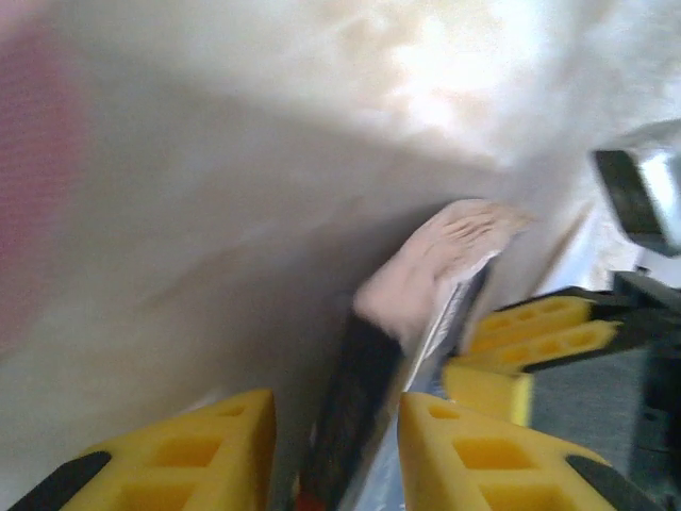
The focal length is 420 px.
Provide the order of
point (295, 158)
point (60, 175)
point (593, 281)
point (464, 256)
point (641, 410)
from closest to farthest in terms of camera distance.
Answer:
point (60, 175) < point (295, 158) < point (464, 256) < point (641, 410) < point (593, 281)

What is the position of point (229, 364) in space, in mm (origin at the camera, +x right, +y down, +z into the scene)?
(-25, 25, 99)

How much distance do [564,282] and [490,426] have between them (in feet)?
0.71

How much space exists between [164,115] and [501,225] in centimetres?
9.6

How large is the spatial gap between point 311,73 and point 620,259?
342 mm

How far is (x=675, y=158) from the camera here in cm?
12.7

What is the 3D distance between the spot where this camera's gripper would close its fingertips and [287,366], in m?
0.02

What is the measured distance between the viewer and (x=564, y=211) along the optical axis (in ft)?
0.73

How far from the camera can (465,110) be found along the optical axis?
0.13 m

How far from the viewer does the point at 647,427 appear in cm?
13.4

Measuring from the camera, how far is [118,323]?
0.08 metres

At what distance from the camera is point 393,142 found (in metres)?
0.11

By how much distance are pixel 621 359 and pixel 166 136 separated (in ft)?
0.47

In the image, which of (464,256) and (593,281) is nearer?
(464,256)

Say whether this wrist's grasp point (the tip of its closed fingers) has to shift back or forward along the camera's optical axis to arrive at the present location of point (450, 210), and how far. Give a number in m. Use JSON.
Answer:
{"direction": "forward", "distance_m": 0.035}

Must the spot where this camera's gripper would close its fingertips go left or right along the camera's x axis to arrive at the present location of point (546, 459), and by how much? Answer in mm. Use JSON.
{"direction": "right", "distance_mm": 32}

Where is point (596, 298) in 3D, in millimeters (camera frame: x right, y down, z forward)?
(112, 17, 176)

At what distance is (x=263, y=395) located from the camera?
87mm

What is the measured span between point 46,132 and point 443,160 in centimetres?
10.2

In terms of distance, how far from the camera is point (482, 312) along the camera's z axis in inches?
7.51

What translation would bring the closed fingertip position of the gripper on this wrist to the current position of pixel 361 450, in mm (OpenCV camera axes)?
(6, 12, 6)

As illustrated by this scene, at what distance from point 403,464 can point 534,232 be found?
154 mm

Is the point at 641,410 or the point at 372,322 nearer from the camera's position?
the point at 372,322

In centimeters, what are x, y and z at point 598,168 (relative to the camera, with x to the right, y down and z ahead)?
(10.3, -3.5, 16.2)

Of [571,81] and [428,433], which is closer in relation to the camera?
[428,433]

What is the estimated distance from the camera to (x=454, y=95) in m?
0.12

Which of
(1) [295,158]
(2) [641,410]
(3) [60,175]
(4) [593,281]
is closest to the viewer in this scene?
(3) [60,175]
